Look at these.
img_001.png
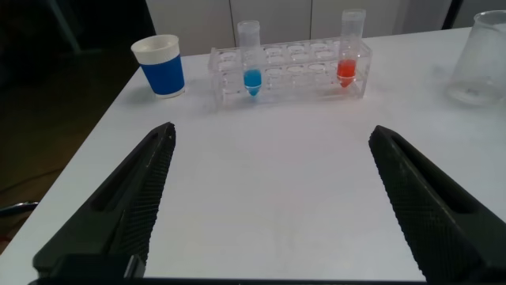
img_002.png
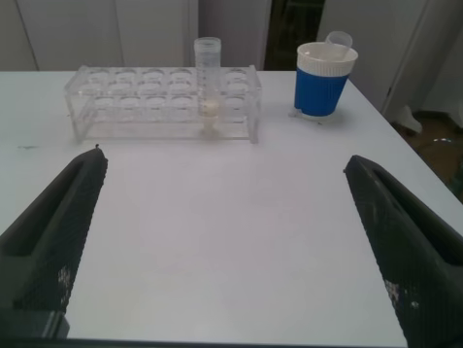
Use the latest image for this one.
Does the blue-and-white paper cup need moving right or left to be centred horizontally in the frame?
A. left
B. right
A
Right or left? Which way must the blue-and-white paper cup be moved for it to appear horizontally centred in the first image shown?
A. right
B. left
A
